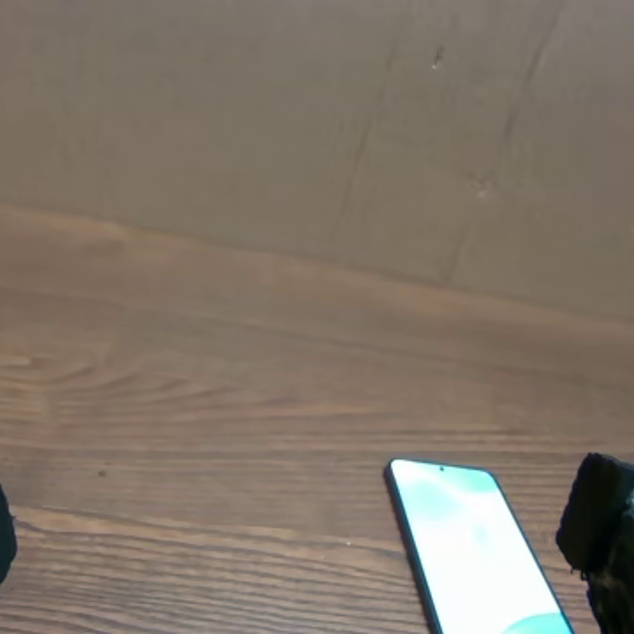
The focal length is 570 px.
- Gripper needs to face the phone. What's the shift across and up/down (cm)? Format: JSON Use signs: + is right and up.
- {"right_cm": 11.2, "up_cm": -18.4}
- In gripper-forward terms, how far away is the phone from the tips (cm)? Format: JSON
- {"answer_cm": 14.4}
